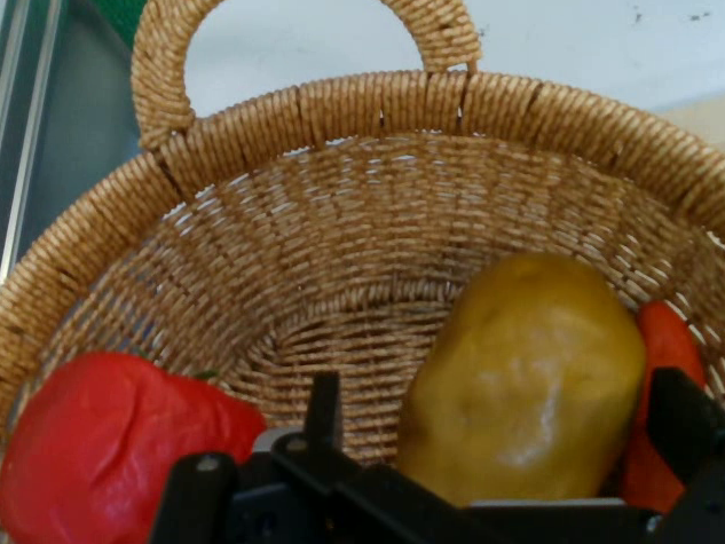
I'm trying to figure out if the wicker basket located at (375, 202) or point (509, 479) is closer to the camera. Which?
point (509, 479)
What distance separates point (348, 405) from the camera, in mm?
245 mm
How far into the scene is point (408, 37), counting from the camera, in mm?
338 mm
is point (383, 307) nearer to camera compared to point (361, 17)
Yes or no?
yes
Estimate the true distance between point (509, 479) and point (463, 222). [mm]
101 mm
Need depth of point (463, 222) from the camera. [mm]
247 mm
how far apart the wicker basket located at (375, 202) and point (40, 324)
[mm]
117 mm
